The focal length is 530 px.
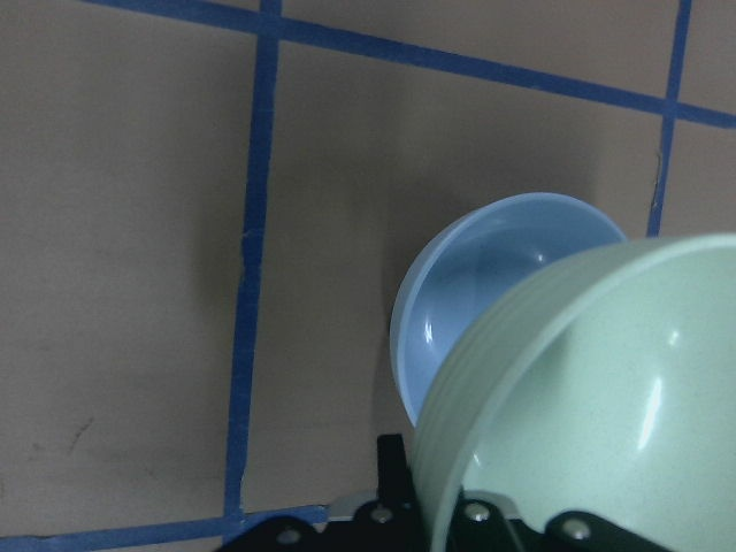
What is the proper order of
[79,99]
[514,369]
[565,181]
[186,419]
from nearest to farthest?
1. [514,369]
2. [79,99]
3. [186,419]
4. [565,181]

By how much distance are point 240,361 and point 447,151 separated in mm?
150

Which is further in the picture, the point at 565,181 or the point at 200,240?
the point at 565,181

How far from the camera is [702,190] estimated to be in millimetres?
339

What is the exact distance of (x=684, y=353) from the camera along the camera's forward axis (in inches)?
6.26

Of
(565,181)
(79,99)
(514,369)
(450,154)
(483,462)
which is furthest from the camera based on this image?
(565,181)

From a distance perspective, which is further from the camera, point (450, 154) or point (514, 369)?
point (450, 154)

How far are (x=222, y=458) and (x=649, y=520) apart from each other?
0.614 feet

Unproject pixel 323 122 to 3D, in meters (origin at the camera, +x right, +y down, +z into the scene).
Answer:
(-0.023, -0.075, 0.256)

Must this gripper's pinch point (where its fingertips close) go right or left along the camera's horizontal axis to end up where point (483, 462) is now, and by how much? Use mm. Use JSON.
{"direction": "right", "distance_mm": 21}

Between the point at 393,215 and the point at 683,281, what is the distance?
0.150 m

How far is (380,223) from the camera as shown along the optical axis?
271 mm

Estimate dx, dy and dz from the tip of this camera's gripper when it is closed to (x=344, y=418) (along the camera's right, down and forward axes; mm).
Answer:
(-26, 16, 120)

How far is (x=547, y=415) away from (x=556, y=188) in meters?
0.178

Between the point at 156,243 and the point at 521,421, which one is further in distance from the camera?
the point at 156,243

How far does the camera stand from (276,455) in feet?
0.890

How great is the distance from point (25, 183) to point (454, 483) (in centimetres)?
20.9

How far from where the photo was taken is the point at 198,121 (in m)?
0.238

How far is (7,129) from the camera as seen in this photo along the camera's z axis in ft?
0.707

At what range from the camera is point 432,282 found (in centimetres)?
27.0

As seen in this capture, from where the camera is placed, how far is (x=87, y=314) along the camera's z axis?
235 mm

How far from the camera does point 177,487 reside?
258 mm

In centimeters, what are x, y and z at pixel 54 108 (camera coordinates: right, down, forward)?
(-13.1, -7.0, 22.0)

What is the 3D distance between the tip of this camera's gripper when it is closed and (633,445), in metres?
0.069

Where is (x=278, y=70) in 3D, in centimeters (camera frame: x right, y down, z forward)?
(-4.3, -9.6, 24.6)

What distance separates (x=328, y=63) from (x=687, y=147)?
0.756ft

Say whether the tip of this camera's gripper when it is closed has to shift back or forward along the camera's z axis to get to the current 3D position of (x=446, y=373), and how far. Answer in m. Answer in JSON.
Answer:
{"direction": "back", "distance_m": 0.023}
